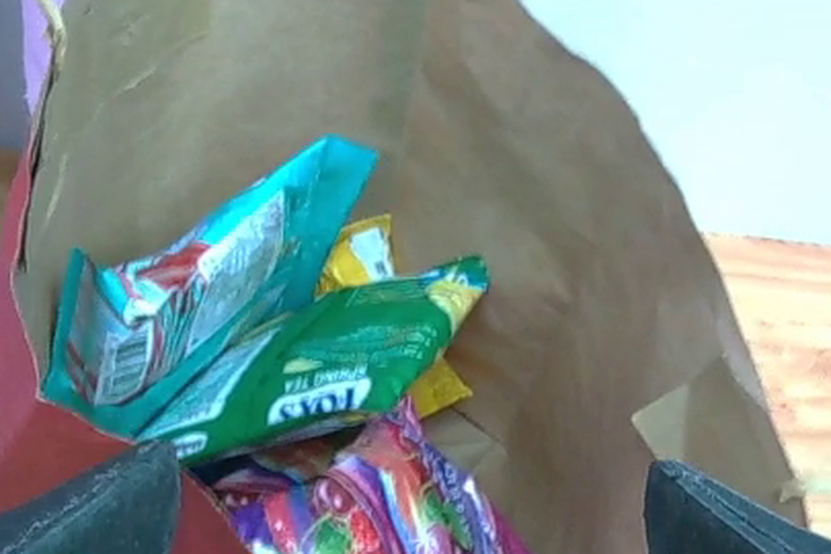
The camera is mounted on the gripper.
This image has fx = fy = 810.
Q1. Give the horizontal direction the paper bag at <284, 23> has to move in to be centred in the image.
A1. right

Q2. what side of the gripper is the green packet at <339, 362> on, horizontally speaking, in this image?
A2. left

Q3. When the green packet is moved to the paper bag at <284, 23>, is the motion up or down in the image?
A3. up

Q4. Does pushing the gripper 51 centimeters ahead make its fingertips overshoot the paper bag at <284, 23>? Write 1 for yes and 0 for no.
A4. 1

Q5. Is a 7 centimeters forward movement of the gripper going to undershoot the green packet with the fingertips? Write 1 for yes and 0 for no.
A5. 1

